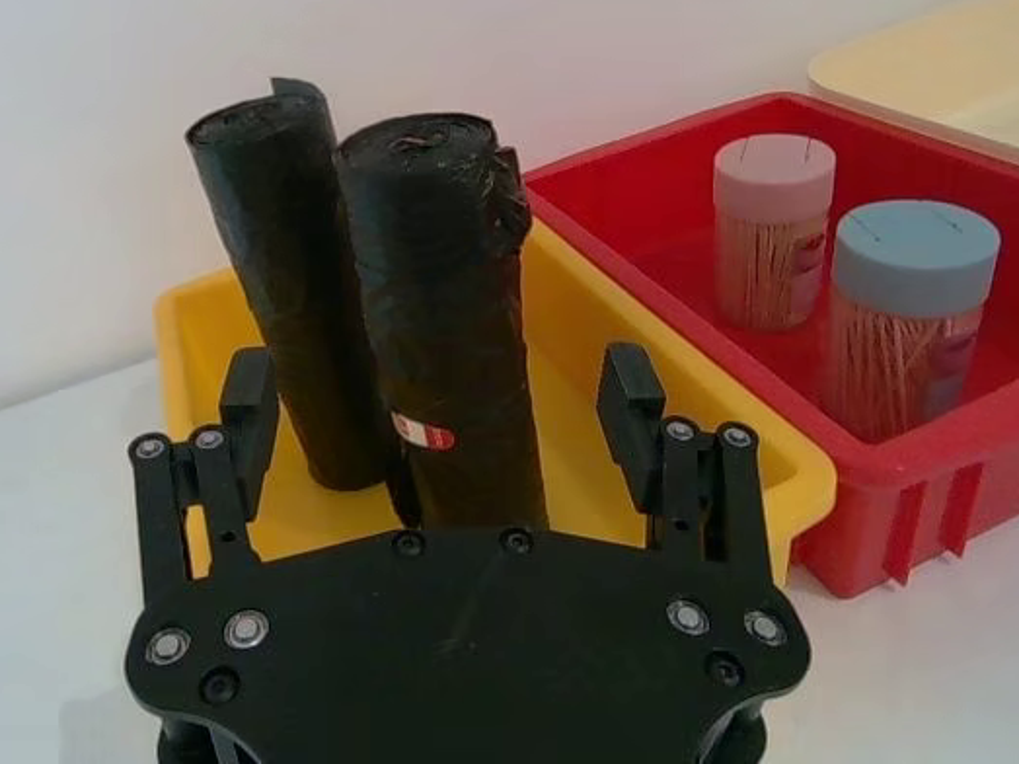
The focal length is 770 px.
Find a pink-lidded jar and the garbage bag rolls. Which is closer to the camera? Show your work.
Pink-lidded jar: pixel (770, 217), depth ≈ 32.9 cm
Garbage bag rolls: pixel (443, 338), depth ≈ 21.6 cm
Comparison: 21.6 < 32.9
Closer: garbage bag rolls
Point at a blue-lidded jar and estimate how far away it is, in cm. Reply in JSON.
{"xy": [912, 308], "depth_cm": 25.9}
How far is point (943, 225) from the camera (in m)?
0.27
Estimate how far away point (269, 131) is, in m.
0.24
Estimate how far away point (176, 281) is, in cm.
44.8
